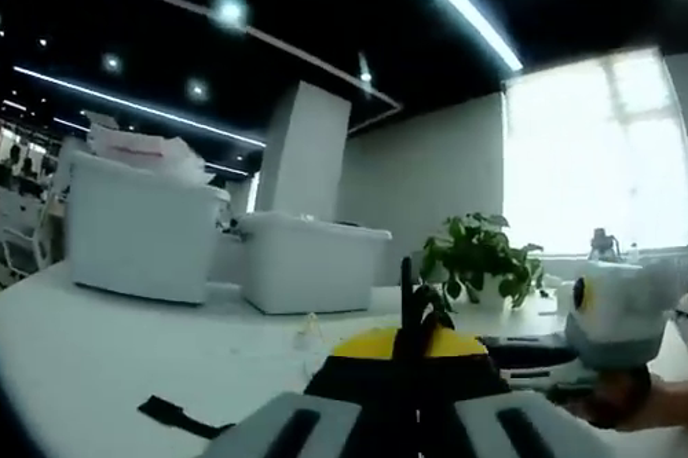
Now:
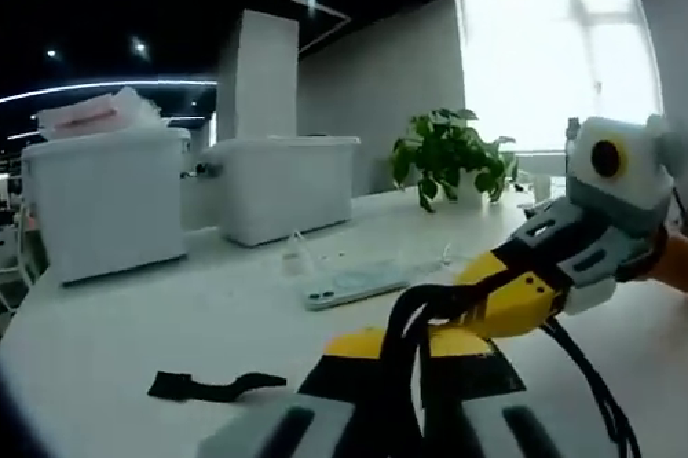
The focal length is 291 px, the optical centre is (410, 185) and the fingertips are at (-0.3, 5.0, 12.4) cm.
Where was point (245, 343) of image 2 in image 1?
[241, 398]
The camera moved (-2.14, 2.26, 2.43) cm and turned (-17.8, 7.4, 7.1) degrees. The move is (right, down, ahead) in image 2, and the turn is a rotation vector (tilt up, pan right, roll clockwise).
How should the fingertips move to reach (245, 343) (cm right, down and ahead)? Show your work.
In image 1: (241, 398)
Lens distortion: too large to triangulate
Depth ≈ 23.9 cm
Right of the camera ≈ -17.5 cm
Down from the camera ≈ 16.8 cm
Offset = (right, down, depth) - fingertips = (-17.5, 16.8, 23.9) - (-0.3, 5.0, 12.4) = (-17.2, 11.8, 11.5) cm
Would closing now pinch that exact spot? no
